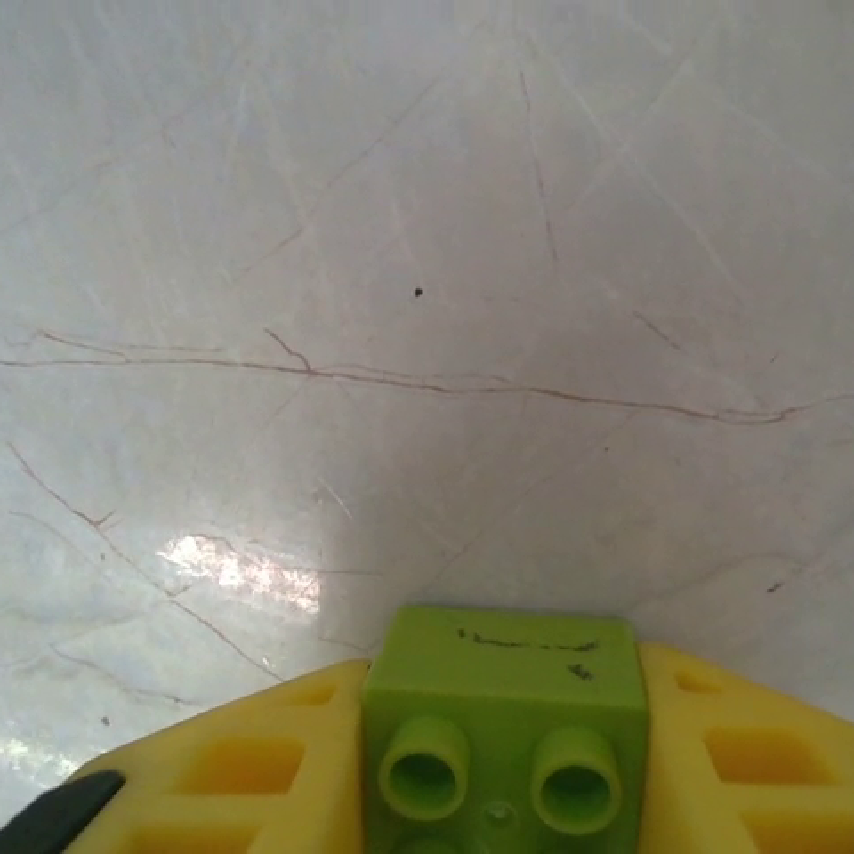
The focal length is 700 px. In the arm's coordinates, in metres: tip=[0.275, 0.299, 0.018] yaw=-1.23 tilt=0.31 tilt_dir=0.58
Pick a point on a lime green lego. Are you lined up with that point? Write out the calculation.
Lime green lego: pixel (506, 719)
Where the gripper would land: (499, 693)
Gap right in the image ≈ 0.001 m
Gap up in the image ≈ 0.006 m (as if seen from straight overhead; perspective puts the point's pixel below the landing spot)
Image right, in the arm's axes = (cos(yaw), sin(yaw)) = (cos(-1.23), sin(-1.23)) = (0.334, -0.942)
Image up, in the arm's axes = (-sin(yaw), cos(yaw)) = (0.942, 0.334)
Move = gap right × image right + gap up × image up = 0.001 × (0.334, -0.942) + 0.006 × (0.942, 0.334) = (0.006, 0.001) m
New position = tip + move = (0.275, 0.299) + (0.006, 0.001) = (0.281, 0.300) m
Distance to move = √(0.006² + 0.001²) = 0.006 m
Lined up (within 0.02 m)? 0.006 < 0.02, so yes
